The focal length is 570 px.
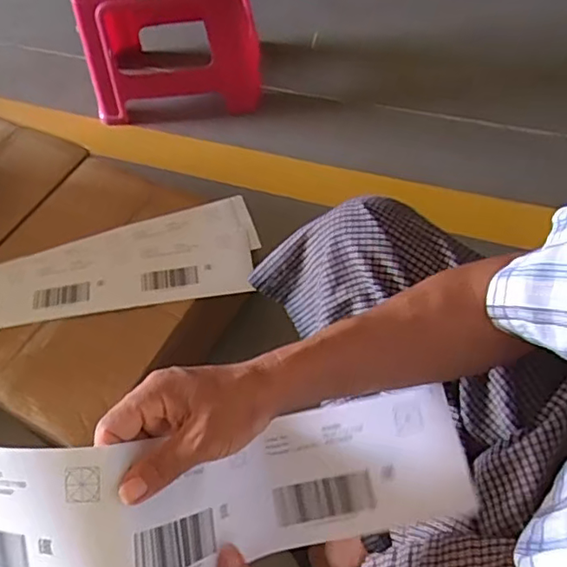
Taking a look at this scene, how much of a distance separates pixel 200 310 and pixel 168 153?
0.488 metres

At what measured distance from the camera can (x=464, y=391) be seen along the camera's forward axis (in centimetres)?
50.1

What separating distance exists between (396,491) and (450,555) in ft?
0.186

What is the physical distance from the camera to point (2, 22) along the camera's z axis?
1.458m

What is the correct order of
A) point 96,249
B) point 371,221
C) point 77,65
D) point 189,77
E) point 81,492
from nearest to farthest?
point 81,492 → point 371,221 → point 96,249 → point 189,77 → point 77,65

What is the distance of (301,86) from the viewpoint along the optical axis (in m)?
1.298

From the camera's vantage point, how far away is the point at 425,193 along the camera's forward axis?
103.4cm

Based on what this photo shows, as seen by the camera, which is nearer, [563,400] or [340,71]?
[563,400]

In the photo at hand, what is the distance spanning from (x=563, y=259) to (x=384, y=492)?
0.221m

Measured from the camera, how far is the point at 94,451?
0.346 meters

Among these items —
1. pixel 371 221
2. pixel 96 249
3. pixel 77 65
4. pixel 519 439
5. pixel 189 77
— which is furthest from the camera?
pixel 77 65

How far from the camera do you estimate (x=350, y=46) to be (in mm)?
1228

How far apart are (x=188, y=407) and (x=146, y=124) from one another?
93.2cm

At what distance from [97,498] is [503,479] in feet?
0.999

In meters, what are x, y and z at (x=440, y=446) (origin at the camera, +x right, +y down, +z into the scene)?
(0.122, 0.127, 0.458)

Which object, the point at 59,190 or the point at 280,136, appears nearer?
the point at 59,190

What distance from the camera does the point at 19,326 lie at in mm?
733

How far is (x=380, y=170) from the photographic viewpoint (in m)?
1.086

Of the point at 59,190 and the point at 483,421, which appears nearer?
the point at 483,421

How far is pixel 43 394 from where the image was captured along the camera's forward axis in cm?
68.8

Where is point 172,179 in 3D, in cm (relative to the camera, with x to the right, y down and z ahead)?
(-21.2, -19.6, 106.3)

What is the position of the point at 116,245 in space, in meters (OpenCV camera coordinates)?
(-0.237, -0.054, 0.793)

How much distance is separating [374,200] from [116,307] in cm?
38.6
